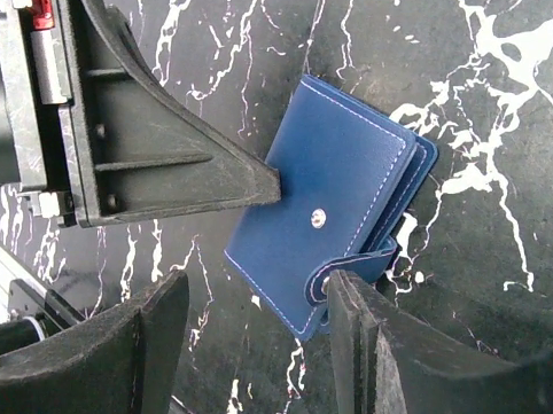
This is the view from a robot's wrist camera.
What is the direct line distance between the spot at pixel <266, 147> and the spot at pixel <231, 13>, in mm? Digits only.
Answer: 85
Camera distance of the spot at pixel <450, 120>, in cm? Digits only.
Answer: 18.3
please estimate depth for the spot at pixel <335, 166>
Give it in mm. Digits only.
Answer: 197
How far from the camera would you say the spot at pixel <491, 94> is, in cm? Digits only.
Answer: 17.2
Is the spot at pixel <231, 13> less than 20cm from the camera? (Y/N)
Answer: N
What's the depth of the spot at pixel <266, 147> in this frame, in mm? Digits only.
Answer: 248
